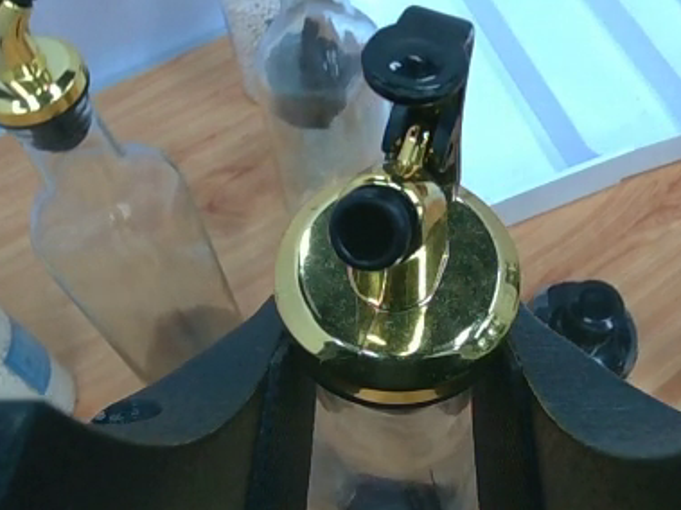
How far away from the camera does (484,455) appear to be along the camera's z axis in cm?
11.9

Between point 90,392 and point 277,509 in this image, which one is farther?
point 90,392

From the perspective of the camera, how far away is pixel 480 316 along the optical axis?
9.8 cm

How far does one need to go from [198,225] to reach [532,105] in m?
0.31

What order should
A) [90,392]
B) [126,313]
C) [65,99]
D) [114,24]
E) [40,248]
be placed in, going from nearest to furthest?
1. [65,99]
2. [40,248]
3. [126,313]
4. [90,392]
5. [114,24]

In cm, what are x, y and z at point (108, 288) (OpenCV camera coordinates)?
(-9.7, 1.3, 30.5)

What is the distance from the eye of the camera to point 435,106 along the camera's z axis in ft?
0.26

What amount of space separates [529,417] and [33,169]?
20.89 inches

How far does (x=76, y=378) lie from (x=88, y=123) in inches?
10.03

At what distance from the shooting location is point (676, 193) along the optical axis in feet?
1.61

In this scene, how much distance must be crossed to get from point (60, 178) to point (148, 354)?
131mm

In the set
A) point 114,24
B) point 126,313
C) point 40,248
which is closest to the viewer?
point 40,248

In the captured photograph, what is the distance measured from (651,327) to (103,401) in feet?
1.14

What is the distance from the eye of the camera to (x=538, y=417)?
0.08 meters

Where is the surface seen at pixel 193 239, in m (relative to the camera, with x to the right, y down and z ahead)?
(-0.066, -0.007, 0.325)

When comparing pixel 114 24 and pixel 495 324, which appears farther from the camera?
pixel 114 24

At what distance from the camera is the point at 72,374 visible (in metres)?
0.46

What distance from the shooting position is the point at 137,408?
0.266ft

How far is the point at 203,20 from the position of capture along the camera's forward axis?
60.8 cm

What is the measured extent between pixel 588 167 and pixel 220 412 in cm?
42.5

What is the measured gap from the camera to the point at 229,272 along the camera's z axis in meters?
0.49

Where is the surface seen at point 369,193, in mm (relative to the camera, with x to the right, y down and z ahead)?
(4, -8, 87)

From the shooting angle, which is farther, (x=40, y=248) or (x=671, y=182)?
(x=671, y=182)
